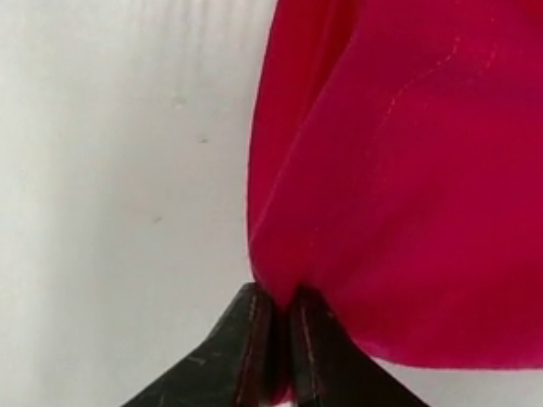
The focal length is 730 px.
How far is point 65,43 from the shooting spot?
18.0 cm

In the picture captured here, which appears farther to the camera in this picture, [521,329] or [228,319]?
[521,329]

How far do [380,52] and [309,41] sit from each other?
16mm

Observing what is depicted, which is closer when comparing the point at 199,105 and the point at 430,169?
the point at 430,169

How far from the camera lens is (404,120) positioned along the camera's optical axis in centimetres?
13.8

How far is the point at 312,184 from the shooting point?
0.138 meters

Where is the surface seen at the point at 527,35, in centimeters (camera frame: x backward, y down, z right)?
(-13.6, -3.2, 4.9)

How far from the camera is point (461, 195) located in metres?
0.144

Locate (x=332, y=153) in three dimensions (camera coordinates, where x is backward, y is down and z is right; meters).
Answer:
(-0.138, -0.010, 0.012)

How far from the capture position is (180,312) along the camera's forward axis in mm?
199

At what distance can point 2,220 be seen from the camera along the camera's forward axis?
0.198m

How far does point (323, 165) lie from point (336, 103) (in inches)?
0.47

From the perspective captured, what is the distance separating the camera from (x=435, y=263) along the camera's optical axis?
0.148 m

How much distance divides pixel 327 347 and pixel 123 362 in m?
0.116

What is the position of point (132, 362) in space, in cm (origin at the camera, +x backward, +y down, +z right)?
(-20.6, 4.5, -3.9)

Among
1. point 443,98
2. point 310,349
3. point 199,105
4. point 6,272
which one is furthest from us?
point 6,272

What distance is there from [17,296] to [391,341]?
0.361 feet

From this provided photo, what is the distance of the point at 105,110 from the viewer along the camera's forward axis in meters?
0.184

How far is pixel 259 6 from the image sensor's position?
171 millimetres

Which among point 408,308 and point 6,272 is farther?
point 6,272

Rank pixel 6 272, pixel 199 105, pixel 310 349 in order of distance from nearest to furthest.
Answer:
pixel 310 349 < pixel 199 105 < pixel 6 272

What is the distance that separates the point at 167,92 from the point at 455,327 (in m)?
0.089

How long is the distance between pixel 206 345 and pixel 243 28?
9.1 cm
